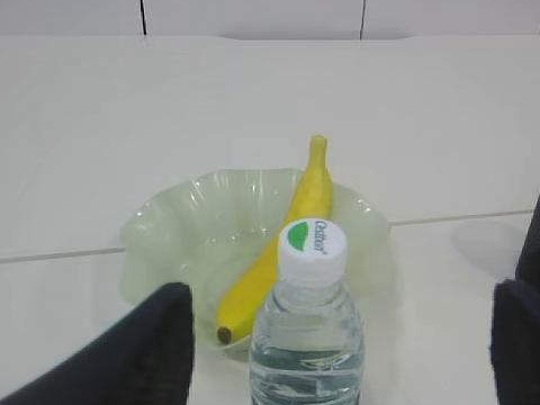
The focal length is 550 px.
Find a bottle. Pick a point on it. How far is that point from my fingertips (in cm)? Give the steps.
Where the fingertips would meet: at (344, 319), depth ≈ 12.0 cm
Bottle: at (306, 371), depth ≈ 26.6 cm
Ahead = object depth − fingertip depth = 26.6 − 12.0 = 14.6 cm
Right of the fingertips ≈ -1.5 cm
Down from the fingertips ≈ 6.3 cm
Straight-line distance = √(ahead² + right² + down²) = √(14.6² + (-1.5)² + 6.3²) = 16.0 cm
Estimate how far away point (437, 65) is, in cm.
97.8
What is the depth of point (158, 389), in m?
0.098
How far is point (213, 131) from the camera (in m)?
0.711
